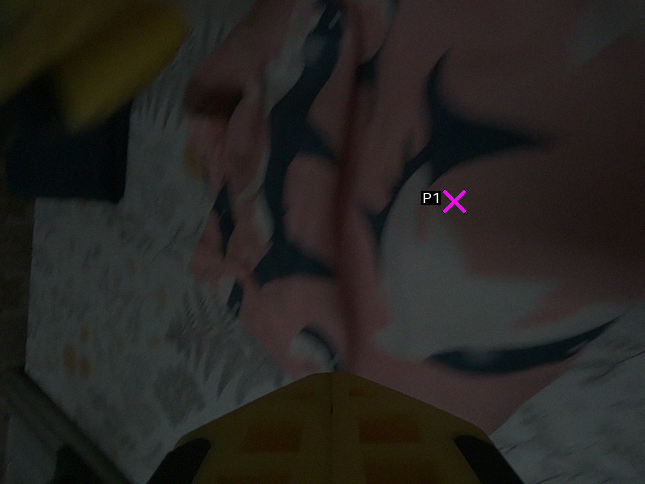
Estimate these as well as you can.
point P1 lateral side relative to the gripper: right
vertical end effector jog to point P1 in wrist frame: up by 2.3 cm
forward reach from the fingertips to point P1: 7.1 cm
